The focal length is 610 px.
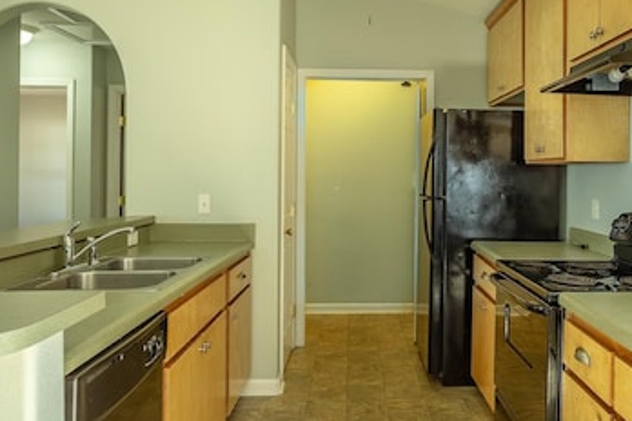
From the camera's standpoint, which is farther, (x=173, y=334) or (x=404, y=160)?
(x=404, y=160)

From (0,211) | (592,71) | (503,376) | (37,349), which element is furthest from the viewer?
(0,211)

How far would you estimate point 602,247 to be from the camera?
2.91 meters

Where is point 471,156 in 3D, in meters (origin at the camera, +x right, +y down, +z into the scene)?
(0.91, -0.31, 3.46)

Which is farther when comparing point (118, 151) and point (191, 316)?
point (118, 151)

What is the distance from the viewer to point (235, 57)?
3554 millimetres

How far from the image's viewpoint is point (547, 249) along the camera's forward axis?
305cm

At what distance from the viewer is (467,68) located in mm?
4274

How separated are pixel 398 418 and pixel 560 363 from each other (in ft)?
4.78

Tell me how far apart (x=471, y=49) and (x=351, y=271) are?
90.5 inches

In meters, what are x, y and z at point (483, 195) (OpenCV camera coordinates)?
(0.98, -0.09, 3.46)

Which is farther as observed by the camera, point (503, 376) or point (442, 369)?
point (442, 369)

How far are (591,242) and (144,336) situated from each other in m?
2.28

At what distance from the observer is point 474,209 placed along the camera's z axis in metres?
3.47

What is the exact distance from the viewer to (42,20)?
16.3 feet

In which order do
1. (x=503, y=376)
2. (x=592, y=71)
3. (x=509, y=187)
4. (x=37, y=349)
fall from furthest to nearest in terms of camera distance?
(x=509, y=187)
(x=503, y=376)
(x=592, y=71)
(x=37, y=349)

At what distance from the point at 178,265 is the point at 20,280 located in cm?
77

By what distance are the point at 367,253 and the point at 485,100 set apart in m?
1.90

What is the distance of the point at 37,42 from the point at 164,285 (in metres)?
4.32

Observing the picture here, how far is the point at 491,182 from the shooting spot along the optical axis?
3.46 meters

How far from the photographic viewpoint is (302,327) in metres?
4.62

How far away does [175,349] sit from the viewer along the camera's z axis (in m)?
2.19

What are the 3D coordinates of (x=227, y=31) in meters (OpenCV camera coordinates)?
(-0.48, -1.01, 3.55)
